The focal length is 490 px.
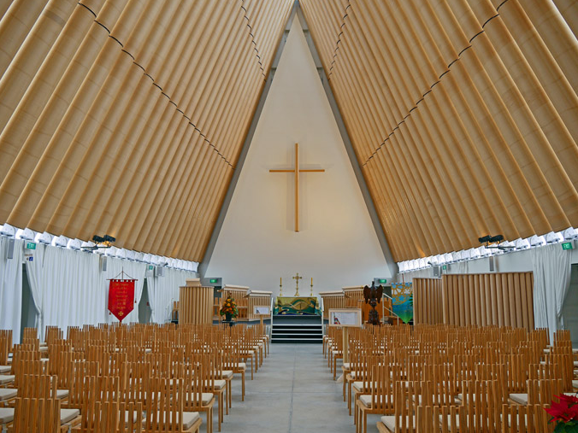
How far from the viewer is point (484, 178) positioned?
11.5 meters

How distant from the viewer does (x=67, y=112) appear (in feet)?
31.8

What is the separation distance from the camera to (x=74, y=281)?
1274 cm

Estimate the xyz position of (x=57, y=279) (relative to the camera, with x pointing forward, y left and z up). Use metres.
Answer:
(11.96, 5.63, -1.54)

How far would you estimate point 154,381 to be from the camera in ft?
13.9

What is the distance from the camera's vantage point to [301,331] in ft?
56.4

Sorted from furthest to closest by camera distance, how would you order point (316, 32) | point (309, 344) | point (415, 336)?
point (316, 32), point (309, 344), point (415, 336)

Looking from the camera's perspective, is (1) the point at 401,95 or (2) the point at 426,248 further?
(2) the point at 426,248

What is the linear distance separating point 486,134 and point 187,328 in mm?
7376

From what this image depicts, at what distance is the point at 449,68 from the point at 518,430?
8814 mm

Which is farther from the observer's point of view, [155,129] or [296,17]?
[296,17]

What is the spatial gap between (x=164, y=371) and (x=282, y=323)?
1294 centimetres

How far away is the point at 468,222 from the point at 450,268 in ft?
11.6

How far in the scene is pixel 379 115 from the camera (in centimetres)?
1629

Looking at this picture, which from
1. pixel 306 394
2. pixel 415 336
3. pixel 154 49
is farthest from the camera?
pixel 154 49

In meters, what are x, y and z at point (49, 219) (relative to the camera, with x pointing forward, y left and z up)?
(10.50, 5.12, -0.07)

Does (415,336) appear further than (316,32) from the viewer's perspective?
No

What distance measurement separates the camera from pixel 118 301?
13908mm

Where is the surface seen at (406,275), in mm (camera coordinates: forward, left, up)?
(20810, -4962, -2491)

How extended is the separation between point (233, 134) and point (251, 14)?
4.99 meters

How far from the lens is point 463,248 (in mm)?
14465

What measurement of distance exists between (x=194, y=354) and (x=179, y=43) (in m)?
8.91

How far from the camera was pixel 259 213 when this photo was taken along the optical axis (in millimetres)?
22198
